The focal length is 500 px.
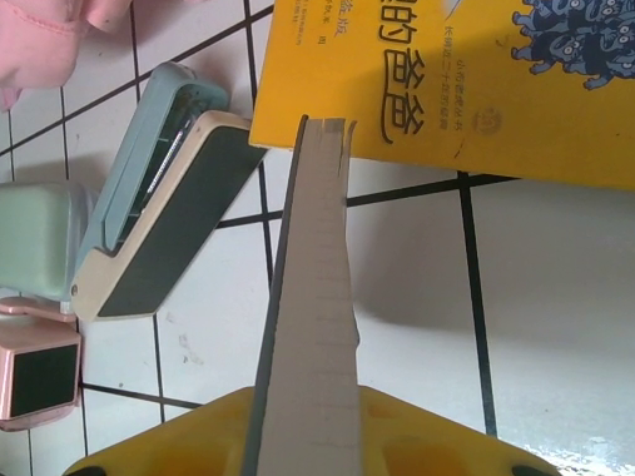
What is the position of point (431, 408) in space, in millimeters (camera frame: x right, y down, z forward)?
(44, 66, 194)

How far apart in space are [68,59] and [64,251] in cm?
12.0

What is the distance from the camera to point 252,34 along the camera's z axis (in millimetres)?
246

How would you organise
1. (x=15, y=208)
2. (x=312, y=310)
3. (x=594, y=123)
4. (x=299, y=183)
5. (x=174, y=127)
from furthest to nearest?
(x=15, y=208) > (x=174, y=127) > (x=594, y=123) > (x=299, y=183) > (x=312, y=310)

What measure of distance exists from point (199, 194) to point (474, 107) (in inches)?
5.20

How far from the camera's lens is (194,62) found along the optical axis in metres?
0.273

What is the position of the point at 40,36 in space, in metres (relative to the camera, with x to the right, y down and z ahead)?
(-0.127, -0.093, 0.219)

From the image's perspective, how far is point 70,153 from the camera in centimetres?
36.0

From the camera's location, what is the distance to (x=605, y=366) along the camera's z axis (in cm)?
15.9

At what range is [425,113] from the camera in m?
0.175

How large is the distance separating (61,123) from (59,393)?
0.660 ft

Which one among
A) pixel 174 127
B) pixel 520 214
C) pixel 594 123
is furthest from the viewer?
pixel 174 127

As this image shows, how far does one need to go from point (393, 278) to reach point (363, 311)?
21 mm

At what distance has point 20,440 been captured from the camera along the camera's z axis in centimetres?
42.9

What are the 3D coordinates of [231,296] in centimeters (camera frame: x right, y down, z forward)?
(-4.6, 3.1, 26.0)

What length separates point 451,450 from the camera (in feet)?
0.228

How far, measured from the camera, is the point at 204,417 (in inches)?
3.01

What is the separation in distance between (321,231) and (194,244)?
183 mm

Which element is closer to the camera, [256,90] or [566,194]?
[566,194]

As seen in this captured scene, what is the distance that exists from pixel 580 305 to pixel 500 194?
0.044 metres

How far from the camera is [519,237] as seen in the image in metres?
0.174

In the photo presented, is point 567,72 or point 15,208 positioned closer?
point 567,72

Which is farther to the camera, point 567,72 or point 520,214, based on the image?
point 520,214
